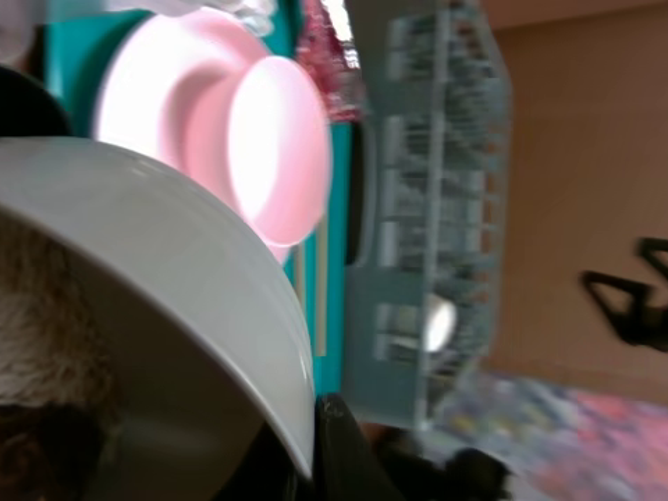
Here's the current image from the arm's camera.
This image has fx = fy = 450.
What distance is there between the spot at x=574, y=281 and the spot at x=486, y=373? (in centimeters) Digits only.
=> 28.9
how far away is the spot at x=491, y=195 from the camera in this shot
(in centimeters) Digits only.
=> 88.4
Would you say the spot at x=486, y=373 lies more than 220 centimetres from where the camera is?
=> no
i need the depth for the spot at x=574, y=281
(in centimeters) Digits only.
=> 99.5
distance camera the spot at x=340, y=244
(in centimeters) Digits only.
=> 46.4
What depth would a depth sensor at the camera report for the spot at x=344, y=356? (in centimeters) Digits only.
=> 48.5
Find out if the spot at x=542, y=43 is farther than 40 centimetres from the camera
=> yes
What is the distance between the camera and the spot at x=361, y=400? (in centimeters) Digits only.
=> 47.9
